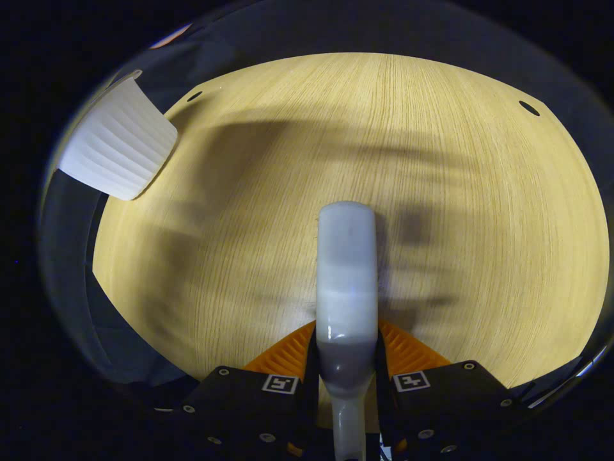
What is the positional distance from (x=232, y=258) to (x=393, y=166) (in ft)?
0.595

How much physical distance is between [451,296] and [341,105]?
0.884 ft

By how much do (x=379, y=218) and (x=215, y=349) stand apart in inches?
8.60

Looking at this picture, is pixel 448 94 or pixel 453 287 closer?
pixel 453 287

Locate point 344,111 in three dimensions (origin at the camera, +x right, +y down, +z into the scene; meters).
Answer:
(0.040, -0.167, 0.211)

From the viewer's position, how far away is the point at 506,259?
4.55 inches

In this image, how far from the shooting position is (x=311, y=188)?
186 millimetres

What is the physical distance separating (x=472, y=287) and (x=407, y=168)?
0.447 feet

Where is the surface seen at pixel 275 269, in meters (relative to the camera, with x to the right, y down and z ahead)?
(-0.028, 0.038, 0.171)

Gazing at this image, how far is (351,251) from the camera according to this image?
0.118 meters

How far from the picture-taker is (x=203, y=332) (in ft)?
0.568

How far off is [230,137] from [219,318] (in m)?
0.255

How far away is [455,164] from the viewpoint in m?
0.156

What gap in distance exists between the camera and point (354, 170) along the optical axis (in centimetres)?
18.1

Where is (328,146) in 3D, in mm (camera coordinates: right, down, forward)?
(20, -99, 198)

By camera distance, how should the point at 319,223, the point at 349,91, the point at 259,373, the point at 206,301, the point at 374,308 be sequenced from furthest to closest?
the point at 349,91 → the point at 206,301 → the point at 319,223 → the point at 374,308 → the point at 259,373

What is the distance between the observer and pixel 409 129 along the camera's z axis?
0.595 ft

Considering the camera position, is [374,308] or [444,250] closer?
[374,308]

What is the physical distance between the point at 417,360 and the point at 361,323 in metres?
0.042

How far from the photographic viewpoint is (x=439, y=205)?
14.9cm

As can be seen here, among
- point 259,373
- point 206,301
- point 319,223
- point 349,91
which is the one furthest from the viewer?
point 349,91

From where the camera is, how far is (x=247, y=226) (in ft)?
0.627

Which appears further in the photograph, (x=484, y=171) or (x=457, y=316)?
(x=484, y=171)
